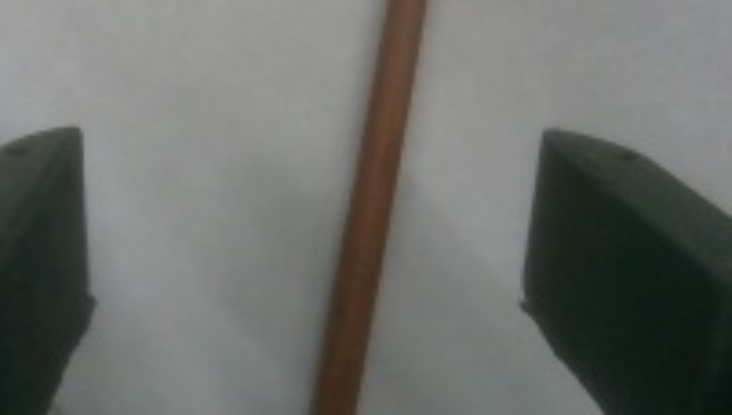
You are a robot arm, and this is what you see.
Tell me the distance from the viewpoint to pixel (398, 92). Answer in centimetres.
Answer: Around 13.7 centimetres.
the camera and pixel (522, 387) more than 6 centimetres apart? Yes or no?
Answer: yes
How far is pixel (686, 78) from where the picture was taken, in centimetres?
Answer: Roughly 14.7 centimetres.
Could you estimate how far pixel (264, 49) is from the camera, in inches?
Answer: It's 5.3 inches away.
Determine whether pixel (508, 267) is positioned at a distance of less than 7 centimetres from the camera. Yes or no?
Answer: no
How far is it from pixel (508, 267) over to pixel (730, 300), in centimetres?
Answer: It's about 6.8 centimetres.
